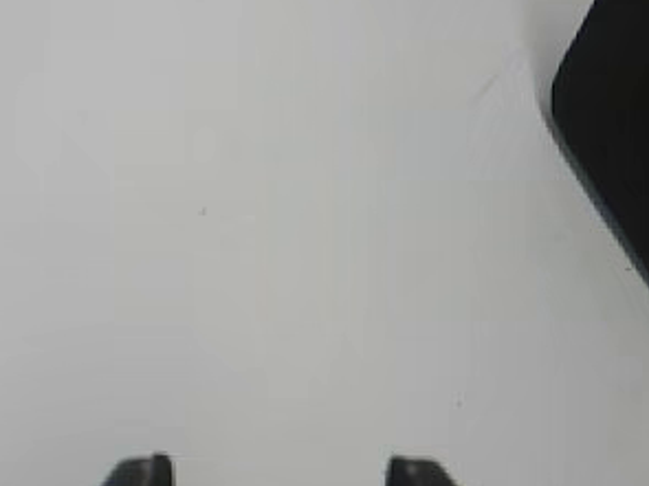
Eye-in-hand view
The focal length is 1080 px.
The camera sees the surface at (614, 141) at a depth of 18.4 in.
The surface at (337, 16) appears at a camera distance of 22.1 in.
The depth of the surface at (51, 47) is 21.0 in.
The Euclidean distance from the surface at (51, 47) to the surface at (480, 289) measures 9.7 in.
